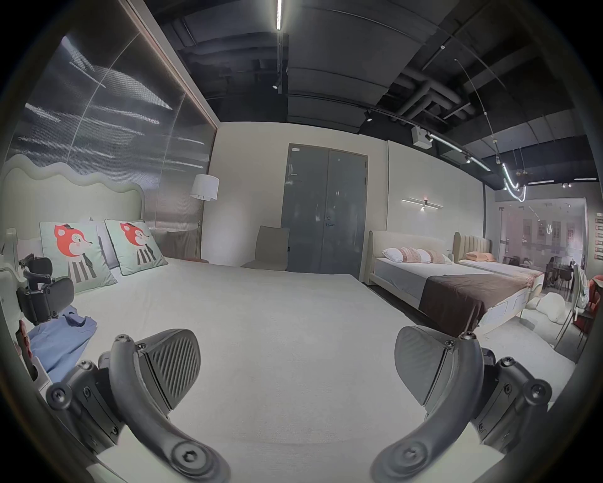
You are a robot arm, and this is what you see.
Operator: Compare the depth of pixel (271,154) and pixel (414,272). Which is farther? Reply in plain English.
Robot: Between pixel (271,154) and pixel (414,272), the greater distance from the camera belongs to pixel (271,154).
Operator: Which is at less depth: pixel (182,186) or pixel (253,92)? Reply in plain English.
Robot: The nearer to the camera, of pixel (182,186) and pixel (253,92), is pixel (182,186).
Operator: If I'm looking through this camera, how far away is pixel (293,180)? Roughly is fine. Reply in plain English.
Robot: In this image, the depth of pixel (293,180) is roughly 2.9 m.
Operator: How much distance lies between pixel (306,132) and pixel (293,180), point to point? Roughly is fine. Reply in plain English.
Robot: Pixel (293,180) lies at a distance from pixel (306,132) of about 1.0 m.
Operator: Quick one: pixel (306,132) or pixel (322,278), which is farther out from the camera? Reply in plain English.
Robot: Of the pair pixel (322,278) and pixel (306,132), the one farther out is pixel (306,132).
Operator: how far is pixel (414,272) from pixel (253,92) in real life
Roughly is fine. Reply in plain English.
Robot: The direct distance between pixel (253,92) and pixel (414,272) works out to 4.1 m.
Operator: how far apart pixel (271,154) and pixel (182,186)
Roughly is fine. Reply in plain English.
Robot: Measured in 3D, the distance from pixel (271,154) to pixel (182,186) is 1.5 m.
